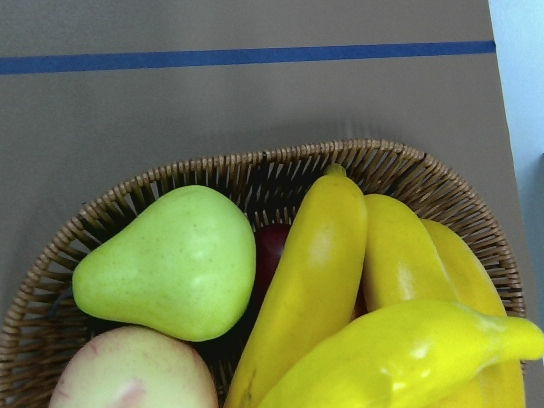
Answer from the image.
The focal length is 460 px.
the green pear at <174, 275>_width:
73 millimeters
sensor-to-green pear at <174, 275> distance:
209 millimeters
distance from camera to the brown wicker basket:
275 millimeters
